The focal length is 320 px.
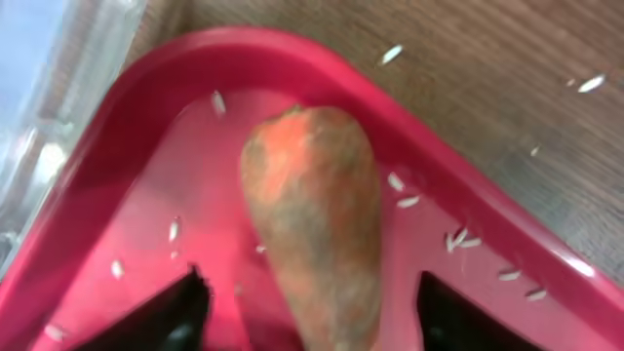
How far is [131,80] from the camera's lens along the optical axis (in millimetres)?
83

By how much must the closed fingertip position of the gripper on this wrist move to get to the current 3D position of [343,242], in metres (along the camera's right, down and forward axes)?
(0.008, -0.018, -0.021)

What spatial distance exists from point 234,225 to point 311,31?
0.07 m

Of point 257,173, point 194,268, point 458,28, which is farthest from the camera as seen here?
point 194,268

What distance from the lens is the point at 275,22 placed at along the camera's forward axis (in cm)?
9.4

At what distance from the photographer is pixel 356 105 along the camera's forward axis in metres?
0.09

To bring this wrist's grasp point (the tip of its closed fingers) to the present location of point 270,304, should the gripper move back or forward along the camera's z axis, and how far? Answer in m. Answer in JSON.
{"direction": "forward", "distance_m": 0.023}

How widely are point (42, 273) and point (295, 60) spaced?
0.362ft

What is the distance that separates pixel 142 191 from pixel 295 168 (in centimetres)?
6.7

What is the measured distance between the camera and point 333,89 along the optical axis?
0.09 m

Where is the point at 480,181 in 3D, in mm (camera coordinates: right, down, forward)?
(45, 1, 85)

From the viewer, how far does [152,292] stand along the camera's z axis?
0.12m

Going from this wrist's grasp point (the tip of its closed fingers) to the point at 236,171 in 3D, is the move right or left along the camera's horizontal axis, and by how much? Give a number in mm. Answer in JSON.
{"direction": "left", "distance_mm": 24}

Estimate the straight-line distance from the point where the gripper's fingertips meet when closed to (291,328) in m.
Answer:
0.04

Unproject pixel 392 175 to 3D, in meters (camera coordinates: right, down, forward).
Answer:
(0.026, 0.000, 0.102)

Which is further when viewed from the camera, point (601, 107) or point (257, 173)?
point (601, 107)

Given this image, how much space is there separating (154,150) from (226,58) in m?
0.04

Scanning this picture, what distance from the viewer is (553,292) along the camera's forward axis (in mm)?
111

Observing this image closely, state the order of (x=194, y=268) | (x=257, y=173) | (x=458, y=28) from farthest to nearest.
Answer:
(x=194, y=268) > (x=458, y=28) > (x=257, y=173)

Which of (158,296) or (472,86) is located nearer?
(158,296)

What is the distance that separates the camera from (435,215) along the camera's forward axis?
106mm

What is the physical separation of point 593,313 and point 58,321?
0.20m

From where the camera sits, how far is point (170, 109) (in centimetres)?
9.6

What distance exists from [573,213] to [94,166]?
15.6 centimetres

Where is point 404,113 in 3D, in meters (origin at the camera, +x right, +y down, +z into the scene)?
(0.024, -0.017, 0.085)

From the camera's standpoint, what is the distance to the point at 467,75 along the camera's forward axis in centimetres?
9.6

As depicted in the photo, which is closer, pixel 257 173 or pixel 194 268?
pixel 257 173
